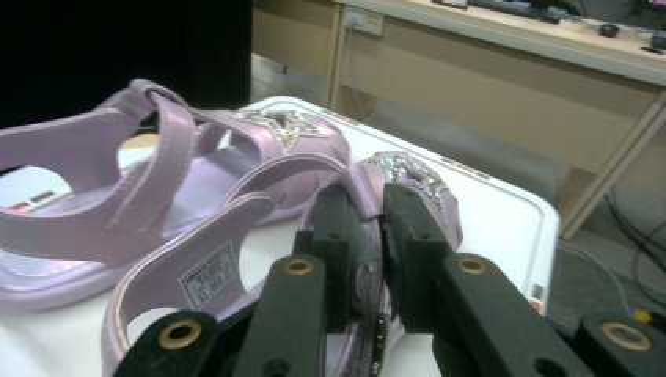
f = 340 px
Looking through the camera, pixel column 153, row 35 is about 1013 millimetres away.
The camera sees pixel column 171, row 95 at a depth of 137 millimetres.
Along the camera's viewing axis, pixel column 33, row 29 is 790 millimetres out.
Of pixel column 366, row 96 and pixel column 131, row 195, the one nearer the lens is pixel column 131, row 195.
